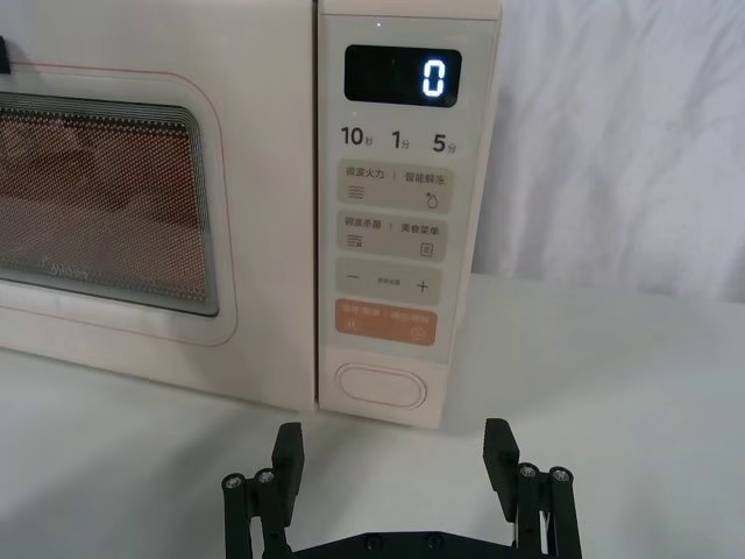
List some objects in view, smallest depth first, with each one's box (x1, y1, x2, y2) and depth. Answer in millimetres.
1. white microwave oven: [0, 0, 502, 426], 247 mm
2. white curtain: [474, 0, 745, 302], 537 mm

